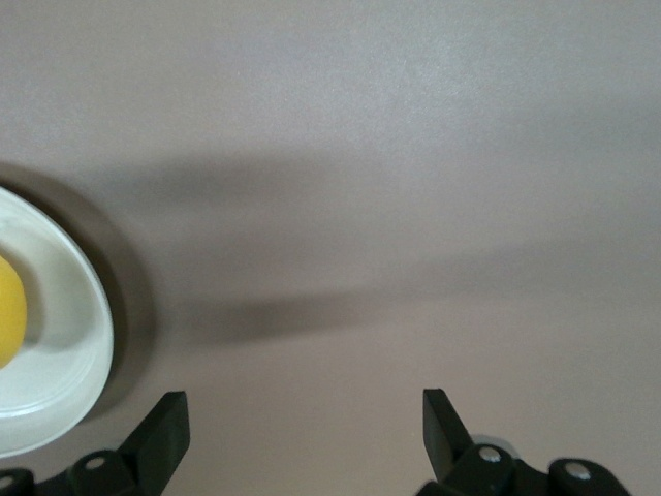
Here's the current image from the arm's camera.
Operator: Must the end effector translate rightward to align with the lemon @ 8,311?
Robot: no
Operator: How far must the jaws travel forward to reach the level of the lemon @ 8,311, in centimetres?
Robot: 7.2
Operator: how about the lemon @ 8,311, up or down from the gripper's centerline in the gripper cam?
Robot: up
